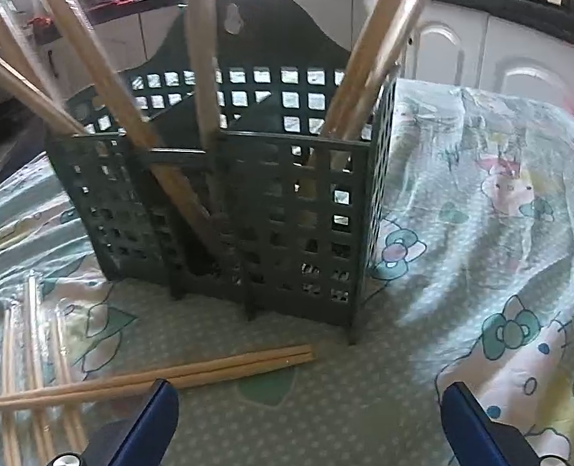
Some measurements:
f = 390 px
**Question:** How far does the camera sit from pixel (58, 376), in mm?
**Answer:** ~177 millimetres

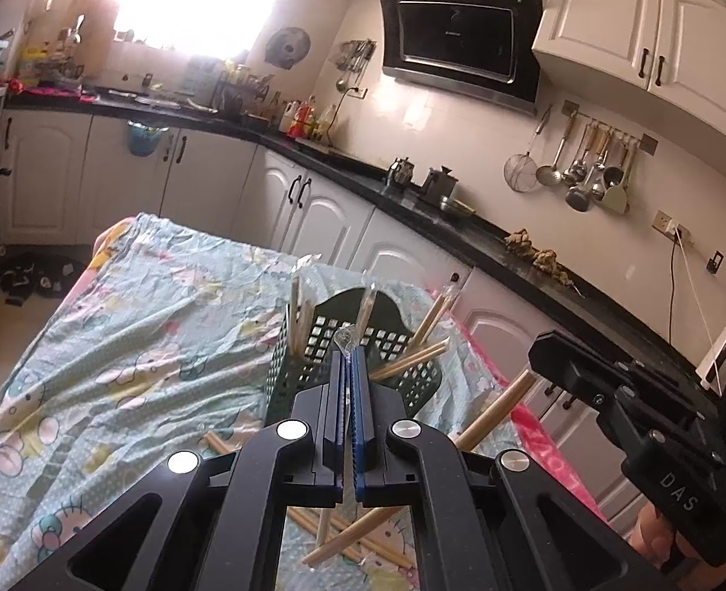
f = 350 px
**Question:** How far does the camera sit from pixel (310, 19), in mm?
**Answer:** ~1707 millimetres

